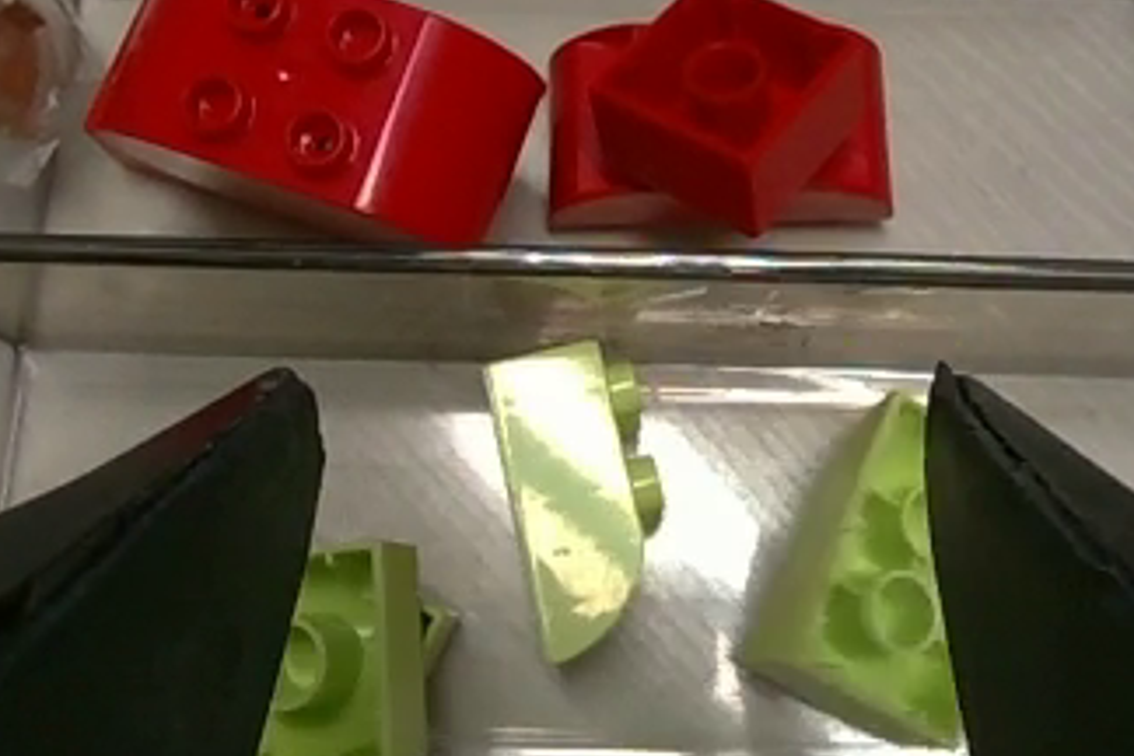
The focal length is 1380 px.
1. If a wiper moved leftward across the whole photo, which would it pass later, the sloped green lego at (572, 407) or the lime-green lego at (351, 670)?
The lime-green lego.
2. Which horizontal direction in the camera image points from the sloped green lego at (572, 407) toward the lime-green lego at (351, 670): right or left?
Left.
